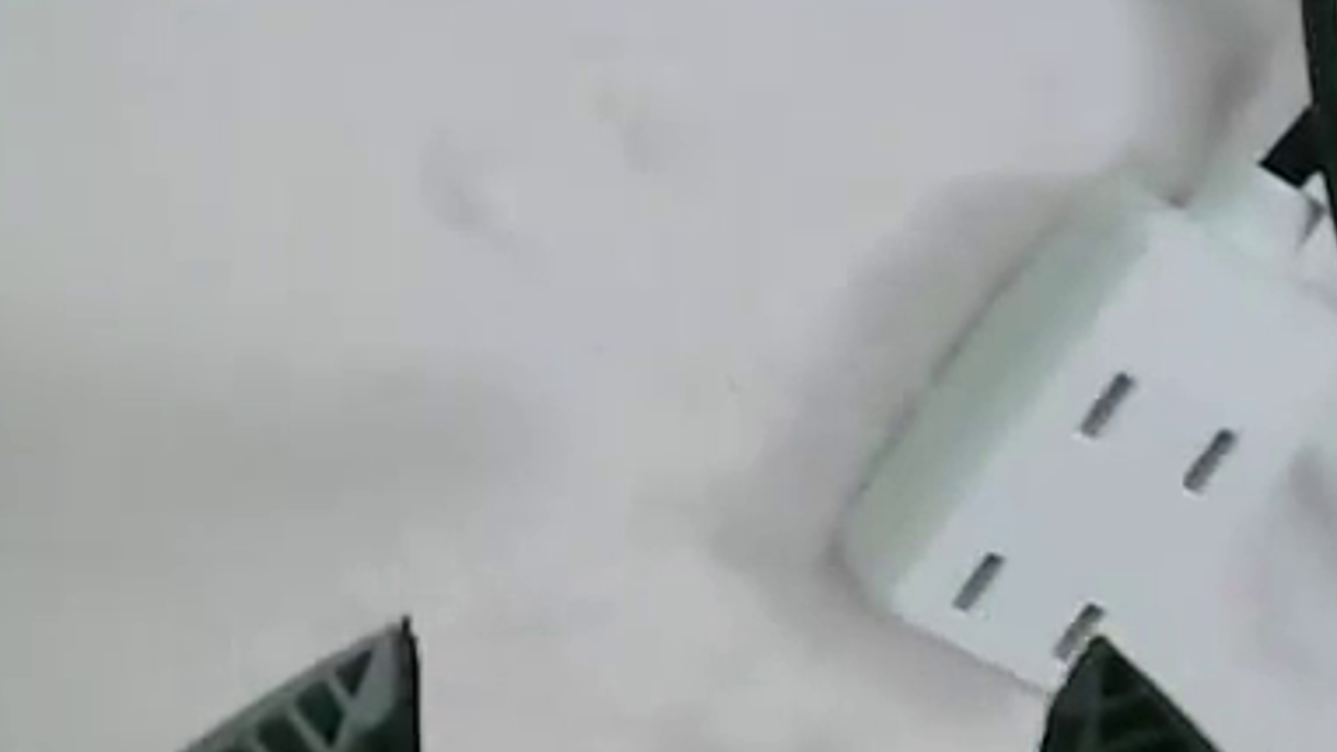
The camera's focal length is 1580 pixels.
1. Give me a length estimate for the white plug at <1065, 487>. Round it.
0.06 metres
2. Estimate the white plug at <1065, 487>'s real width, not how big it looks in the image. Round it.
0.04 metres
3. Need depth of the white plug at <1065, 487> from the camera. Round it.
0.17 metres
